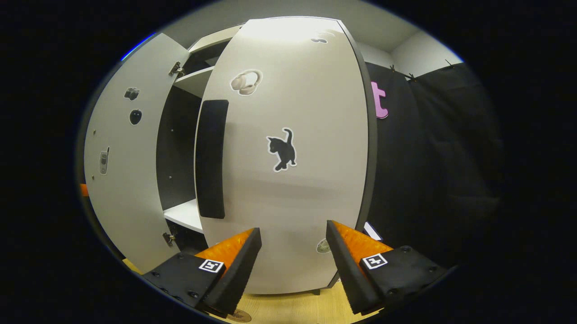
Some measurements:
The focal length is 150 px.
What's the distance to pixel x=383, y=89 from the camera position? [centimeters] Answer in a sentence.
The range from the camera to pixel x=383, y=89 is 70.2cm.

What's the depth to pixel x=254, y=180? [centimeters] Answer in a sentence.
From the viewpoint of this photo, pixel x=254, y=180 is 18.6cm away.

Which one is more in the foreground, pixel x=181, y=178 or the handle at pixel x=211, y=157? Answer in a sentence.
Comparing pixel x=181, y=178 and the handle at pixel x=211, y=157, the smaller distance from the camera belongs to the handle at pixel x=211, y=157.

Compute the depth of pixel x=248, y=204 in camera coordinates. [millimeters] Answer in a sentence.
Seen from the camera, pixel x=248, y=204 lies at a depth of 188mm.

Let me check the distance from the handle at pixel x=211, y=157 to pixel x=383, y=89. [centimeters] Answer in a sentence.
Measured in 3D, the distance from the handle at pixel x=211, y=157 to pixel x=383, y=89 is 109.8cm.

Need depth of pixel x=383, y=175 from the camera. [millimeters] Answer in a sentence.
Pixel x=383, y=175 appears at a camera distance of 736mm.

